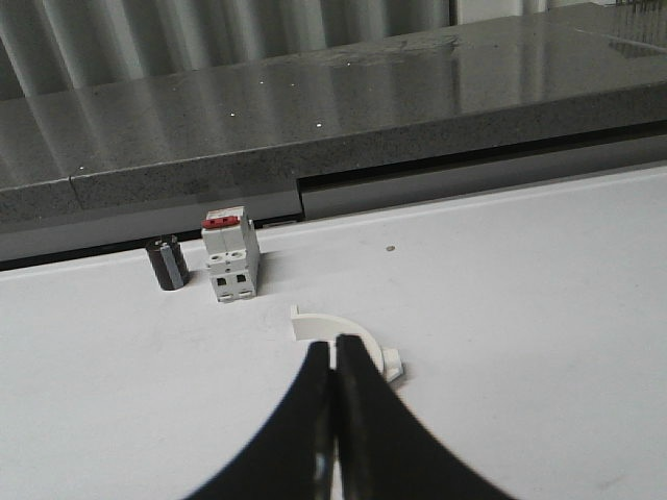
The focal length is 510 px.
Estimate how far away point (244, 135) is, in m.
0.58
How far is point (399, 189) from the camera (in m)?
0.58
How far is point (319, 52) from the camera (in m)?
1.01
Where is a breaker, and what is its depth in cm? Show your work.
Position in the image: (230, 255)
Endpoints: (225, 208), (239, 299)
Apparent size = sqrt((239 - 225)^2 + (299 - 208)^2) = 92 px
True size: about 8.3 cm
Depth = focal length * true size / apparent size = 510 * 8.3 / 92 = 46.0 cm
